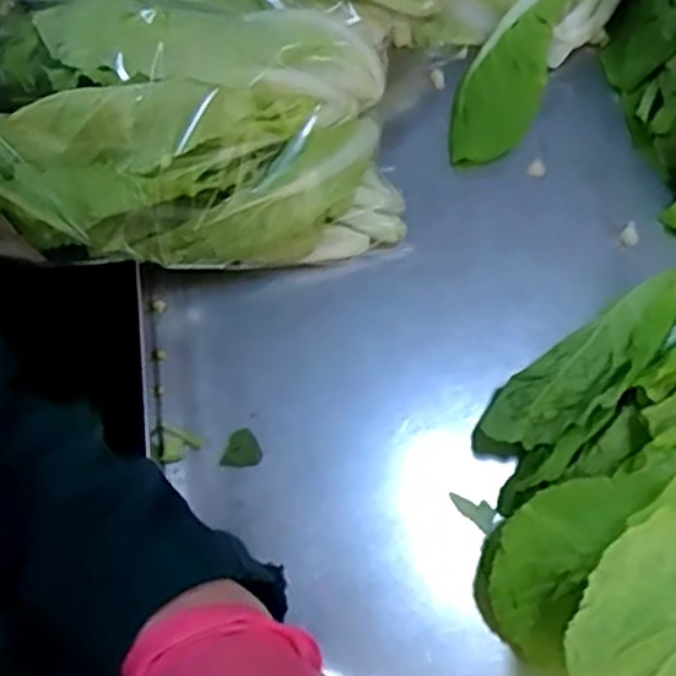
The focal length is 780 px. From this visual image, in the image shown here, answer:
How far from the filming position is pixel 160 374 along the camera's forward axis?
59.0 centimetres

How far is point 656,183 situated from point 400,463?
1.120 ft

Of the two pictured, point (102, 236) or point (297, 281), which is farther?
point (297, 281)

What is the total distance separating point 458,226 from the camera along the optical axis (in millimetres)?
652

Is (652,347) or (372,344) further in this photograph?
(372,344)

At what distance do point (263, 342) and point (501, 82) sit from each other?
320 mm

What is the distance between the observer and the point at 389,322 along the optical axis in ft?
2.030

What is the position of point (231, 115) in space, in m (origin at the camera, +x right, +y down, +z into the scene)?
(-0.075, -0.157, 0.544)

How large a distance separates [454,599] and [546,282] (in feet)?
0.835

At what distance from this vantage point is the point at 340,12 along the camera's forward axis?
62.5 cm

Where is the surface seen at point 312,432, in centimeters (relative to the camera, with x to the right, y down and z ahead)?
(-1.9, 6.9, 58.1)

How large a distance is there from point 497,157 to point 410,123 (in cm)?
8.6

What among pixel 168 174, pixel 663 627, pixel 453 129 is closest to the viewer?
pixel 663 627

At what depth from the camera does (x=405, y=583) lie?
0.548 m

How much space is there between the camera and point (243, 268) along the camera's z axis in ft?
1.988

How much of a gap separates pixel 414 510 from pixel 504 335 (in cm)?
15.6

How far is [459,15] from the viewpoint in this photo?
68.8cm

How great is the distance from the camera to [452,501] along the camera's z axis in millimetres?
565

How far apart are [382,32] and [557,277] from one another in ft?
0.836

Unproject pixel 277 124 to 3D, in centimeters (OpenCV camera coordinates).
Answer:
(-4.5, -15.8, 57.1)

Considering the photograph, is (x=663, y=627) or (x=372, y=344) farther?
(x=372, y=344)

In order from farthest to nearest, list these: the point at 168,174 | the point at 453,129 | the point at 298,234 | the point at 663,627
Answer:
1. the point at 453,129
2. the point at 298,234
3. the point at 168,174
4. the point at 663,627

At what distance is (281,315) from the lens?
0.618m
